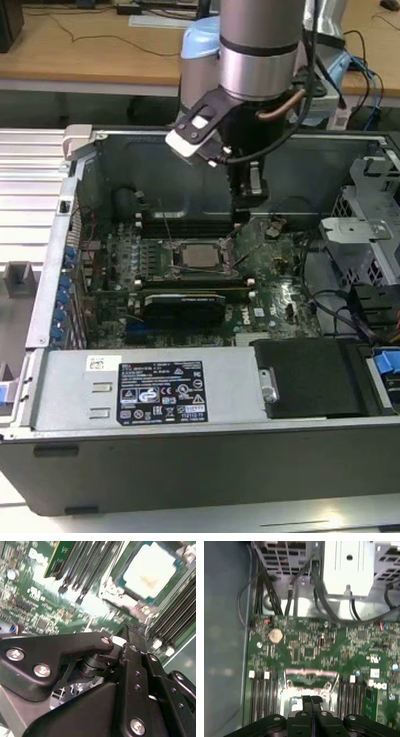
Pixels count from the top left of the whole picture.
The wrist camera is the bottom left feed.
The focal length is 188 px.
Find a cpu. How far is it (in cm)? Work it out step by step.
Location: (150, 569)
Opposite edges: (133, 559), (167, 583)
Size in pixels = √((167 - 133)² + (583 - 559)²) = 42 px
Physical size ≈ 4.3 cm
Depth = focal length × physical size / size in pixels = 188 × 4.3 / 42 = 19.2 cm
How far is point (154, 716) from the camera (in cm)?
8.1
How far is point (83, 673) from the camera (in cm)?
10.8
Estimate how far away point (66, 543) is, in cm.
16.4
